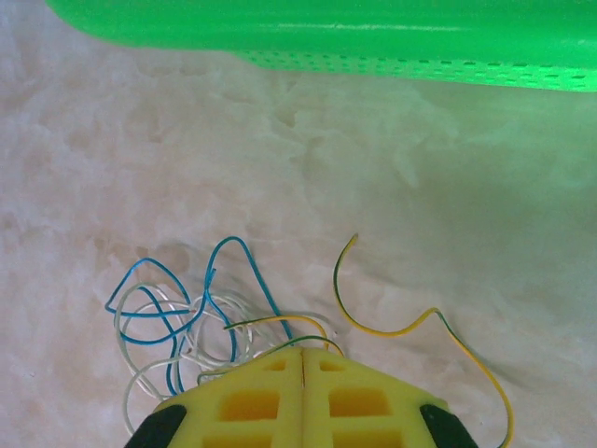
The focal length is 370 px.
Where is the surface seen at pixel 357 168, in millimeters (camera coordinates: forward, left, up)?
(175, -28, 28)

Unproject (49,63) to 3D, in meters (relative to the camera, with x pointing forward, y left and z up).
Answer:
(0.268, 0.183, 0.122)

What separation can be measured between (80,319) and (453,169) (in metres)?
0.234

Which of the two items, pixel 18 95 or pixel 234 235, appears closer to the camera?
pixel 234 235

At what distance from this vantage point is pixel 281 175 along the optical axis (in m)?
0.190

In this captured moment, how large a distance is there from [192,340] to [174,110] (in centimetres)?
13.4

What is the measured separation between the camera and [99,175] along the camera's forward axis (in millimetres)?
238

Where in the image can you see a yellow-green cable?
(393,333)

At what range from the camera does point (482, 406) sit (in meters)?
0.147

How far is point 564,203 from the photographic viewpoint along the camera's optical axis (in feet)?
0.470

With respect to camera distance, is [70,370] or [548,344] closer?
[548,344]

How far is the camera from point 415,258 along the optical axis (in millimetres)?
162

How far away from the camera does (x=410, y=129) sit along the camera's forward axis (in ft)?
0.551

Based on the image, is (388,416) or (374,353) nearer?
(388,416)

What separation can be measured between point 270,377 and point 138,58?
235 mm

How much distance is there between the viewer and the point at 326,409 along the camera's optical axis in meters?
0.063

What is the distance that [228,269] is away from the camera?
7.70 inches

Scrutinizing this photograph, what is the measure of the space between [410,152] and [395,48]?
0.091 metres
